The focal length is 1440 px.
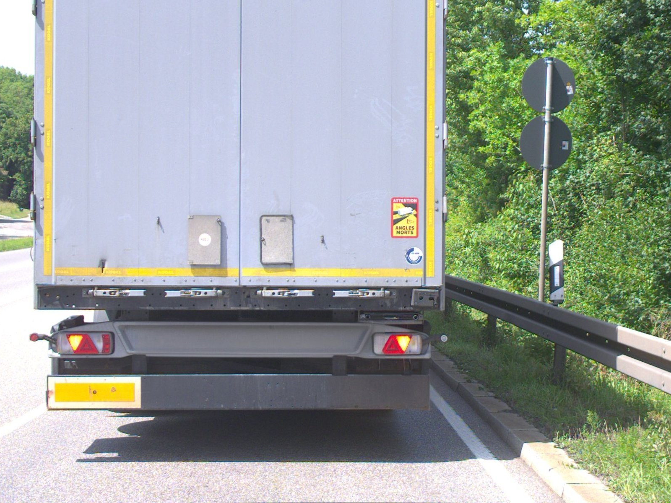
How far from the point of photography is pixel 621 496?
7.56 metres

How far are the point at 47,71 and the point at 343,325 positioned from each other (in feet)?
10.9

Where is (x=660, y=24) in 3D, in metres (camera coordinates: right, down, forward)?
(3.99, -2.77, 17.62)

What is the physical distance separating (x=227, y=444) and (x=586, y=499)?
3115mm

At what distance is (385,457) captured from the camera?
368 inches

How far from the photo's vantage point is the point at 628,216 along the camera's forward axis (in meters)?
19.0

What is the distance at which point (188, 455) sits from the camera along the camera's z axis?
9.34 meters

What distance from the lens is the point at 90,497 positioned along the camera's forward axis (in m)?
8.17

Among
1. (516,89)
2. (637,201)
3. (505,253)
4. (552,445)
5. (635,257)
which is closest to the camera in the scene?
(552,445)

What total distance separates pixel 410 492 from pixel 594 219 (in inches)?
607

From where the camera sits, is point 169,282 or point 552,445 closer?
point 169,282

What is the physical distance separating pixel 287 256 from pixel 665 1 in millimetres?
8196

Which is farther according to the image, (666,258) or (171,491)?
(666,258)

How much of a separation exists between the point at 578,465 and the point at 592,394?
139 inches

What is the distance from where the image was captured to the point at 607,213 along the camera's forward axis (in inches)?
833

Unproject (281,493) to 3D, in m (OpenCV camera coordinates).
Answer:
(-0.31, 1.39, 8.32)

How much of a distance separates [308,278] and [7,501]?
2.22 meters

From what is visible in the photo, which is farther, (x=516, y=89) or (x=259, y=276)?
(x=516, y=89)

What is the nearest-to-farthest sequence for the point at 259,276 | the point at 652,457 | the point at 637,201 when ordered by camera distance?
the point at 652,457
the point at 259,276
the point at 637,201

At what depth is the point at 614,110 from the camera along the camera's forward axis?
22832 mm

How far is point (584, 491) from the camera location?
7.83 metres

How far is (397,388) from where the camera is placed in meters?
9.01

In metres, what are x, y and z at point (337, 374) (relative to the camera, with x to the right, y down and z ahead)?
(0.01, 0.79, 9.23)
